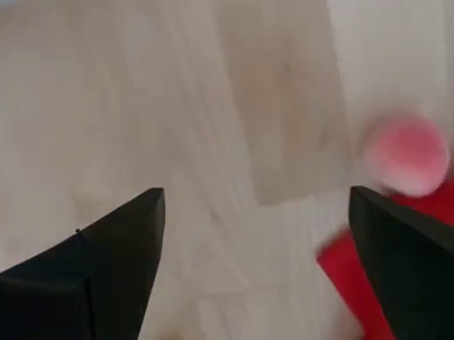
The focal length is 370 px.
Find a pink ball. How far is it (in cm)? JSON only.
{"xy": [405, 155], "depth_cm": 14.9}
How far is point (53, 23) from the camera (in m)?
0.165
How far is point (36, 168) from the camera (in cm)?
18.5
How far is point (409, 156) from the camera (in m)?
0.149
